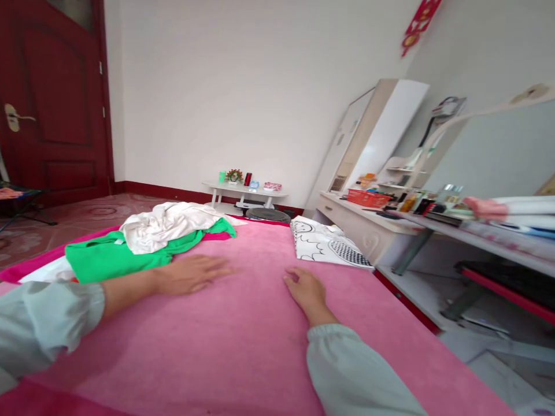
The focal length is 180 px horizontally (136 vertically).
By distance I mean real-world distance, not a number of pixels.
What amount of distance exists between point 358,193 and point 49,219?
274.9 centimetres

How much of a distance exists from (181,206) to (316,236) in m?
0.53

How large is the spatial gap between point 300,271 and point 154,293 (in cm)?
32.7

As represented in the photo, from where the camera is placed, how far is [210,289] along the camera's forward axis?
35.4cm

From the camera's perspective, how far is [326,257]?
59.2 cm

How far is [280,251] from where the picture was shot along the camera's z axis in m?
0.59

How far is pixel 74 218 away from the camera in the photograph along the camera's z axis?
1479 millimetres

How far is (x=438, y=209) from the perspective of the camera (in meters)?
0.89

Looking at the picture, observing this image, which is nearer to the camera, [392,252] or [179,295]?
[179,295]

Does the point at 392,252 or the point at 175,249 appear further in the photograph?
the point at 392,252

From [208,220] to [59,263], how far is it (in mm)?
398

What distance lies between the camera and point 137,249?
0.36 m

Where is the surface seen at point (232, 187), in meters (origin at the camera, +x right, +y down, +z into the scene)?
(-0.564, -0.341, 2.149)

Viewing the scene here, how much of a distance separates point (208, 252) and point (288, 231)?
0.38 metres

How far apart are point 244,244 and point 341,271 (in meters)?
0.30

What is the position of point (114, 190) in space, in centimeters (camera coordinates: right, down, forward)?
(-262.1, -36.3, 239.5)

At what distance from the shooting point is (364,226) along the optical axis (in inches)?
37.67

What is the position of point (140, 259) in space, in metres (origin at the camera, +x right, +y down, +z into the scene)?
(-0.302, 0.152, 0.344)

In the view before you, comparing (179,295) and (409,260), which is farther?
(409,260)

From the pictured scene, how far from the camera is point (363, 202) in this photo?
1.22m

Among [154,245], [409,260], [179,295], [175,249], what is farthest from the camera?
[409,260]

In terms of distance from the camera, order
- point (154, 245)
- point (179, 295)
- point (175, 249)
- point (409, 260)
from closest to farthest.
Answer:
point (179, 295) < point (154, 245) < point (175, 249) < point (409, 260)

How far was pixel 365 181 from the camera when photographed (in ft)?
5.35
